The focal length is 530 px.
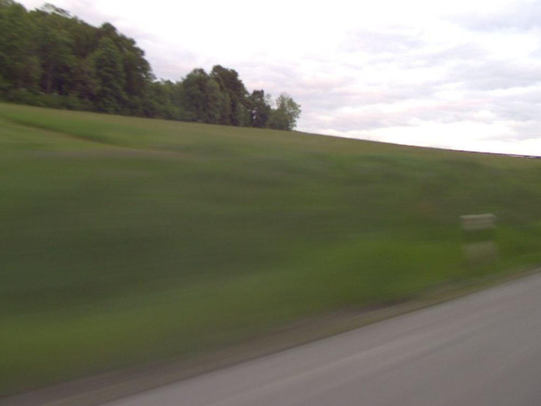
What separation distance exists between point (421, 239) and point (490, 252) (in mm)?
1246

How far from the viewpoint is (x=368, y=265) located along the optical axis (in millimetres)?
7734

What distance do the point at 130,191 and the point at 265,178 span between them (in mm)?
3763

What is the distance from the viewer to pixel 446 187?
16.1 m

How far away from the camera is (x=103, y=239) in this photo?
6815 mm

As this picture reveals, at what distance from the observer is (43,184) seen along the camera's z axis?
761 centimetres

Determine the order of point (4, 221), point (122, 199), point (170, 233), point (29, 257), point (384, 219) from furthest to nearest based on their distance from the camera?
point (384, 219) → point (122, 199) → point (170, 233) → point (4, 221) → point (29, 257)

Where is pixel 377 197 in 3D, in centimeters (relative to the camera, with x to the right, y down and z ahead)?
(239, -13, 1262)

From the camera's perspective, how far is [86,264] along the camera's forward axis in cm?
633

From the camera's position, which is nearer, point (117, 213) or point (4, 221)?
point (4, 221)

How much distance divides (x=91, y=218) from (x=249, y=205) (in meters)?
3.44

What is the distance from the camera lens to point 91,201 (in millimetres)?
7566

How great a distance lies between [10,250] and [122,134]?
16.5m

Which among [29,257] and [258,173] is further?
[258,173]

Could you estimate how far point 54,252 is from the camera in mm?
6032

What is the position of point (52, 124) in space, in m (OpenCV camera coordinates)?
(-10.00, -3.46, 23.34)

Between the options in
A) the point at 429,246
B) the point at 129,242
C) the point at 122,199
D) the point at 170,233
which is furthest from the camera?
the point at 429,246

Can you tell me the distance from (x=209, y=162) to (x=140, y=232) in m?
4.21

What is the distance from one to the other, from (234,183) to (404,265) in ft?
13.0

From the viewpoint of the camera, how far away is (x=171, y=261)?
6991mm

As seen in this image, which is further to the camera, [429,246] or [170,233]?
[429,246]

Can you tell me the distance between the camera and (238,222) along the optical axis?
28.9 feet

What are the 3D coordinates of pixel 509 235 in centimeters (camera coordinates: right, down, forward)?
(542, 70, 1312)
